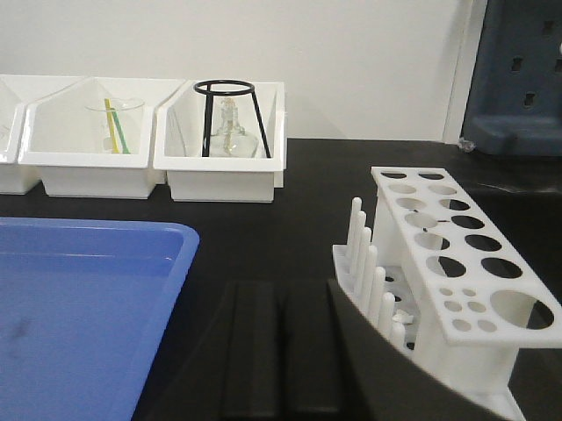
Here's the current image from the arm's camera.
Measure the straight-line distance from the surface at [44, 362] to the white rack at [457, 263]. (Unit: centimetres) Digits only. 29.1
Between the surface at [44, 362] and the surface at [356, 364], which is at greater depth? surface at [44, 362]
camera to the white rack at [457, 263] distance pls
(Unit: centimetres) Digits only. 27.3
Okay, how far behind the surface at [382, 185] does the surface at [86, 216] sit in centimetres? Digits only. 13.9
